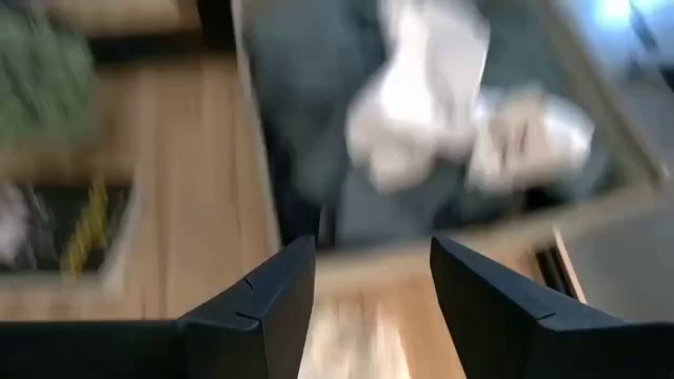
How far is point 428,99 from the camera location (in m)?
0.23

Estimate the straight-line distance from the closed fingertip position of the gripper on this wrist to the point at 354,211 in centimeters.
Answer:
11.7

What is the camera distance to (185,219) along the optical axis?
0.44 meters

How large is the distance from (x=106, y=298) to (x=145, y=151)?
20.3cm

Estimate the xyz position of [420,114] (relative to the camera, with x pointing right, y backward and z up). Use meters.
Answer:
(0.052, -0.228, 0.052)

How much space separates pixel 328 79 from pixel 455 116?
99 millimetres

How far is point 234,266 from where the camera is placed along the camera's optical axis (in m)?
0.41

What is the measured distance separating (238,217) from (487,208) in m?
0.31

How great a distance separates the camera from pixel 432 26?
0.837 ft

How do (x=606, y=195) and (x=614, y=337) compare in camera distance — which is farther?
(x=606, y=195)

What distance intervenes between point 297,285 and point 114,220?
430mm

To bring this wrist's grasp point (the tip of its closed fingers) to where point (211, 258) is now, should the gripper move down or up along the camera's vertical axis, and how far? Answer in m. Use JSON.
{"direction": "down", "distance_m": 0.064}

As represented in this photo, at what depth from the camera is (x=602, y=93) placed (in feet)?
0.88

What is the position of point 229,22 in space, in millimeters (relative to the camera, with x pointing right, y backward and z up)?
(-147, -436, 218)

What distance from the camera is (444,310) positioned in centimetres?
9.5

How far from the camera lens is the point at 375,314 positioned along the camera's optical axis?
395 mm

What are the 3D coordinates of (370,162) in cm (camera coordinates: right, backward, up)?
(1.8, -23.2, 2.0)

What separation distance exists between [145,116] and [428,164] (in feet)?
1.48

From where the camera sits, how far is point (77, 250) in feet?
1.29

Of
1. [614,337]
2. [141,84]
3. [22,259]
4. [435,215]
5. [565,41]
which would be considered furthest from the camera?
[141,84]

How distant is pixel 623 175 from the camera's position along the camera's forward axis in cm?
24.3

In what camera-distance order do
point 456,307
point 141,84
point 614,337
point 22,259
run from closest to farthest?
point 614,337
point 456,307
point 22,259
point 141,84

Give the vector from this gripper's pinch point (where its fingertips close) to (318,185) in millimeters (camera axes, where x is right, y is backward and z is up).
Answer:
(-27, -123, 23)

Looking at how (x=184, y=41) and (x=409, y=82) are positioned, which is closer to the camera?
(x=409, y=82)

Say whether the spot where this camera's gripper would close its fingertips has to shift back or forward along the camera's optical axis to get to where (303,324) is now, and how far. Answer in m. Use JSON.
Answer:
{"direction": "back", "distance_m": 0.021}

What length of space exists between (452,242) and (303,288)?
0.04 meters

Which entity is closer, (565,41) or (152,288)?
(565,41)
